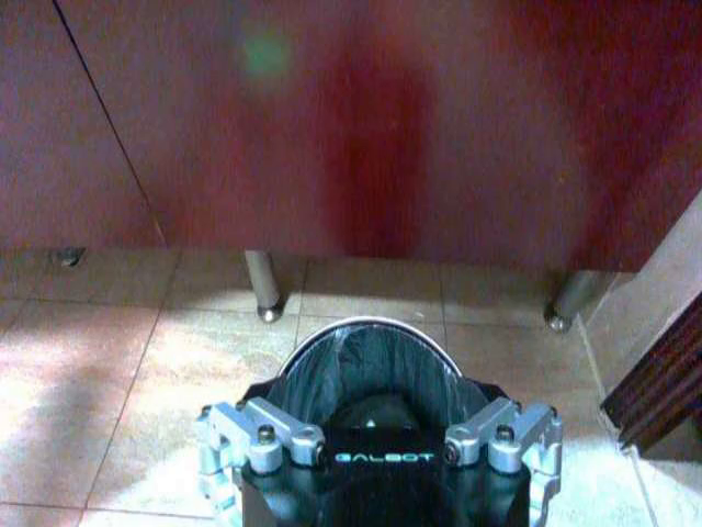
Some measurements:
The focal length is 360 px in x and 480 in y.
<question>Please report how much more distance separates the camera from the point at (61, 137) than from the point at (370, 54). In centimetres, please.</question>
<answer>8.1 cm</answer>
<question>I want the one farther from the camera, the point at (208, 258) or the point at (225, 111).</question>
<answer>the point at (208, 258)</answer>
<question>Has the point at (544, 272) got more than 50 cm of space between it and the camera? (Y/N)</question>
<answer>Y</answer>
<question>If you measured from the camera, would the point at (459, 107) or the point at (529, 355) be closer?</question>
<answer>the point at (459, 107)</answer>
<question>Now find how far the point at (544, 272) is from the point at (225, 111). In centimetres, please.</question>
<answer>66.2 cm</answer>
